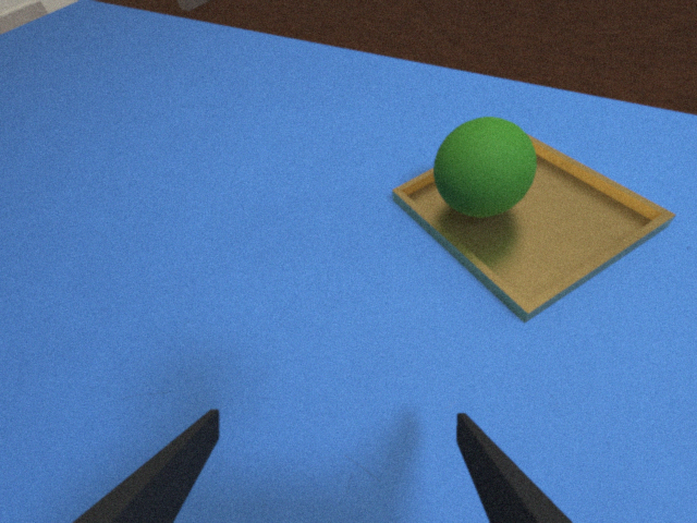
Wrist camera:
* **the tray @ (540, 231) horizontal side vs hand:** right
* **the ball @ (485, 167) L-R distance from jaws (cm; use signs: + is left):** -8.7
* **the ball @ (485, 167) depth (cm):** 23.4
* **L/R of the point at (614, 475) w.r.t. gripper:** right
* **fingertip proximity the point at (393, 63) or the point at (261, 514):** point at (261, 514)
